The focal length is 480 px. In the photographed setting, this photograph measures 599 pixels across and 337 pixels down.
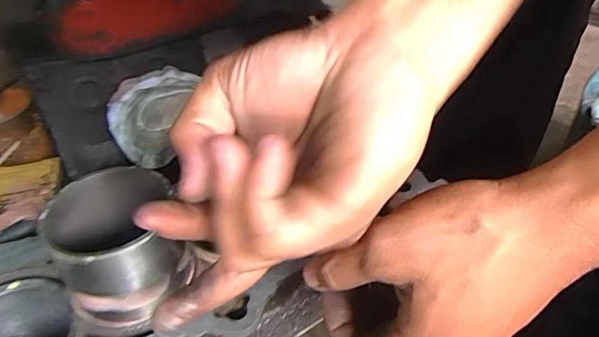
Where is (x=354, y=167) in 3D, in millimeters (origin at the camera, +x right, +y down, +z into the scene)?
(20, 0, 174)

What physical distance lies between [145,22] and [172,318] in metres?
0.45

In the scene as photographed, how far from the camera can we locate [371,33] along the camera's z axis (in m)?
0.19

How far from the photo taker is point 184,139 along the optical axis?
0.627 ft

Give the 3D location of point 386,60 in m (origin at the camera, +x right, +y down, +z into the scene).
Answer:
(0.032, -0.040, 0.179)

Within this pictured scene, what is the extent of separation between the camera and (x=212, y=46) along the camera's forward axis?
0.65m

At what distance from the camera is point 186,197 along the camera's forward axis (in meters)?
0.19

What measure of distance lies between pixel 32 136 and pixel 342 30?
2.012ft

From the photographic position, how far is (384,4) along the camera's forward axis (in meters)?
0.19

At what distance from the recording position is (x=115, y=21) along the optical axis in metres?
0.56

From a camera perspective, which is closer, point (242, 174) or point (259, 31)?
point (242, 174)

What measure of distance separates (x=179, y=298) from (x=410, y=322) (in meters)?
0.11

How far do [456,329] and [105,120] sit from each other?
0.57 meters

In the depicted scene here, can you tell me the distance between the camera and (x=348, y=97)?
0.18 meters

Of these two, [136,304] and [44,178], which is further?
[44,178]

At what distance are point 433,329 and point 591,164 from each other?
8.5 centimetres

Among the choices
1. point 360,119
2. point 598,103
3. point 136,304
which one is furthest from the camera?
point 598,103

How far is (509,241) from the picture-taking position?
181 millimetres

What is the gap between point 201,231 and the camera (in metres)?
0.21

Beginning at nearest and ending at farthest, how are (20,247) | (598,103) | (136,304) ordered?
(136,304), (20,247), (598,103)

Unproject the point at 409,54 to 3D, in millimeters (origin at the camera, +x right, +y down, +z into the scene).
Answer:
(41, -43, 182)

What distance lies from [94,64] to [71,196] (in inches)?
13.87

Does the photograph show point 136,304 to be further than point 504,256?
Yes
